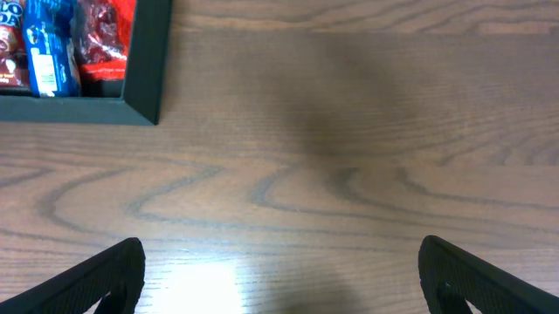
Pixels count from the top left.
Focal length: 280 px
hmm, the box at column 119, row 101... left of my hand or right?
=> left
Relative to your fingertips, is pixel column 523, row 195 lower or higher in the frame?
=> higher
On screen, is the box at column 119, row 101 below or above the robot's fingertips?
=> above
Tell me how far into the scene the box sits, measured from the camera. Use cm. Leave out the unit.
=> 24.9
